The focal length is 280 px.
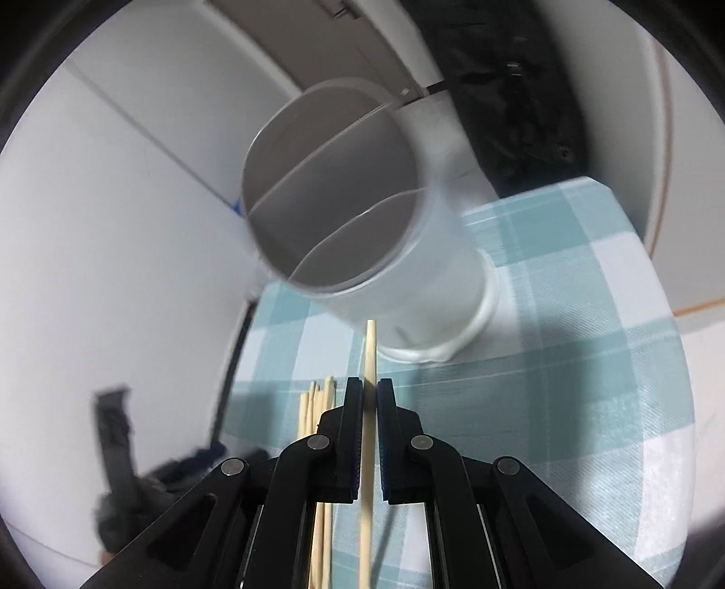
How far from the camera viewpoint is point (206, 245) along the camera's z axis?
1070 mm

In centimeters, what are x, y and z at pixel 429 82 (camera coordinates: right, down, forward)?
(47.1, -184.5, 161.3)

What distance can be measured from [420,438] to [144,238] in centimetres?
121.7

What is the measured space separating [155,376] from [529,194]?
3.828 ft

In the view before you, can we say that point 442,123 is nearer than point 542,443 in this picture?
No

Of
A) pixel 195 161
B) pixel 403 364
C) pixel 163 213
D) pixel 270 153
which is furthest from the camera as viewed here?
pixel 195 161

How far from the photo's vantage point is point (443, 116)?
1.342 m

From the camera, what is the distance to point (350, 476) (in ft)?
0.226

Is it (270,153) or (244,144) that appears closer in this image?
(270,153)

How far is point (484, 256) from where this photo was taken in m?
0.221

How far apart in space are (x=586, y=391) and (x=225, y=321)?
1249 millimetres

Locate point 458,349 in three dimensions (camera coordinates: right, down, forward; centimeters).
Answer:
(6.5, 2.6, 20.0)

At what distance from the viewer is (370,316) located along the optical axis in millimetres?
163

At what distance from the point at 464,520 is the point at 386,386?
73 mm

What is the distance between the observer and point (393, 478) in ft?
0.221

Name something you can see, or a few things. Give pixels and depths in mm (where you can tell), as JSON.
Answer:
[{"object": "dark garment", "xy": [512, 91]}, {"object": "white utensil holder", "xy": [363, 227], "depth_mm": 148}, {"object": "single chopstick", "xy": [369, 363]}]

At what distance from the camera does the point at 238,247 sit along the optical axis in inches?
48.21

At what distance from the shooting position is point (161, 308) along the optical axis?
0.861m
